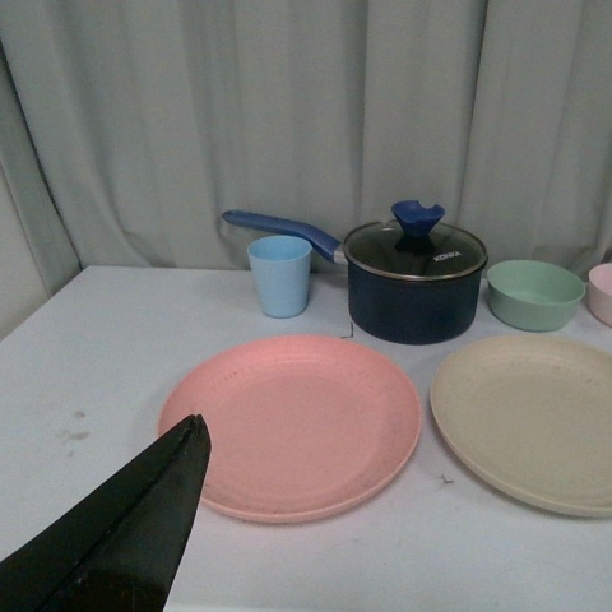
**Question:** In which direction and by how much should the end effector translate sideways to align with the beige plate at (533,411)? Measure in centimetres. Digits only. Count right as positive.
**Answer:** 15.7

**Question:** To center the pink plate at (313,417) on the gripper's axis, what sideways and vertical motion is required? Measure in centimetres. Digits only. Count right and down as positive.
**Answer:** -5.1, 24.8

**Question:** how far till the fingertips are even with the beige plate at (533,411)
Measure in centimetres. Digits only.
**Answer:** 29.2

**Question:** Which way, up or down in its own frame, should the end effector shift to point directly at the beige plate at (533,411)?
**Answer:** down

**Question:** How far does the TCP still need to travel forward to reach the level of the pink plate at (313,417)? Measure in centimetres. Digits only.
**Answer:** 28.1

